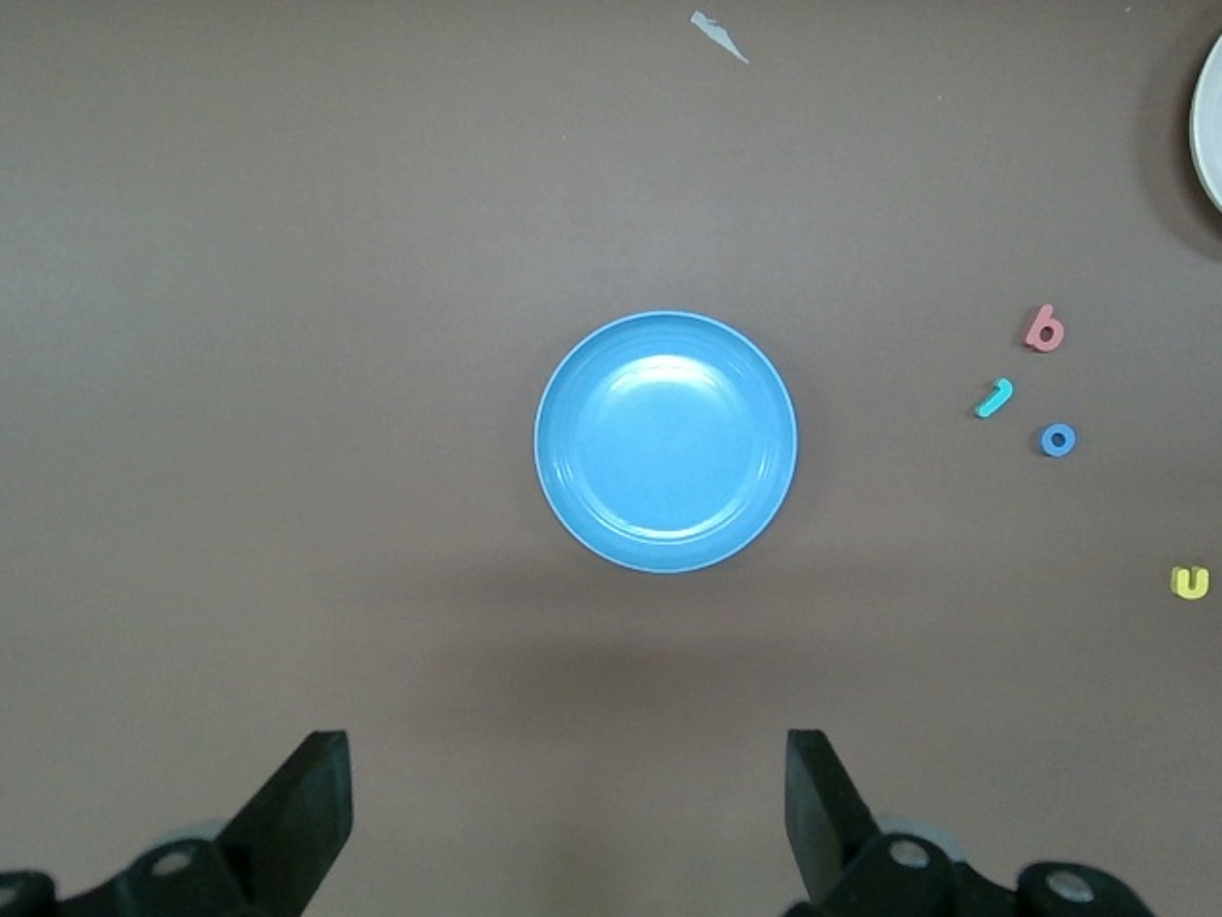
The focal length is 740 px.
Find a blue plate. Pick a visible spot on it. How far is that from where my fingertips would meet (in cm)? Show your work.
Where the fingertips would meet: at (570, 746), depth ≈ 16.4 cm
Blue plate: at (667, 440), depth ≈ 57.3 cm
Ahead = object depth − fingertip depth = 57.3 − 16.4 = 40.9 cm
Right of the fingertips ≈ 4.9 cm
Down from the fingertips ≈ -8.3 cm
Distance = √(ahead² + right² + down²) = √(40.9² + 4.9² + (-8.3)²) = 42.0 cm
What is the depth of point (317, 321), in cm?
58.3
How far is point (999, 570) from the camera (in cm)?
58.0
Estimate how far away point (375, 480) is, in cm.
59.5
